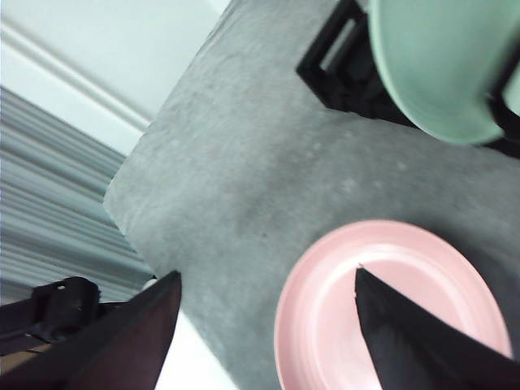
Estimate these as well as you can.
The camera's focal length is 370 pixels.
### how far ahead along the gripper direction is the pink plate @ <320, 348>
Estimated 6.9 in.

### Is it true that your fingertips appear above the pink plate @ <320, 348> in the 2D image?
Yes.

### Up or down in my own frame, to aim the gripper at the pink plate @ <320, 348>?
In the gripper's frame, the vertical direction toward the pink plate @ <320, 348> is down.

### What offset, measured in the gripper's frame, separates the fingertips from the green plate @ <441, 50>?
5.8 in right, 2.9 in up and 8.9 in forward to reach the green plate @ <441, 50>.

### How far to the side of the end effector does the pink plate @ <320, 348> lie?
Something like 2.0 in right.

